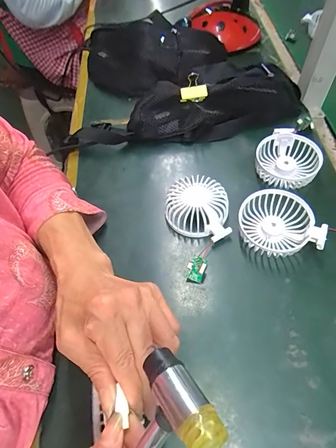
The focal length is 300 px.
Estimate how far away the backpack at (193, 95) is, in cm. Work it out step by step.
Endpoints: (75, 132), (300, 113)
Real size ~ 41.3 cm
Size in pixels = sqrt((300 - 75)**2 + (132 - 113)**2) = 226 px
Distance = focal length * real size / size in pixels = 300 * 41.3 / 226 = 54.8 cm
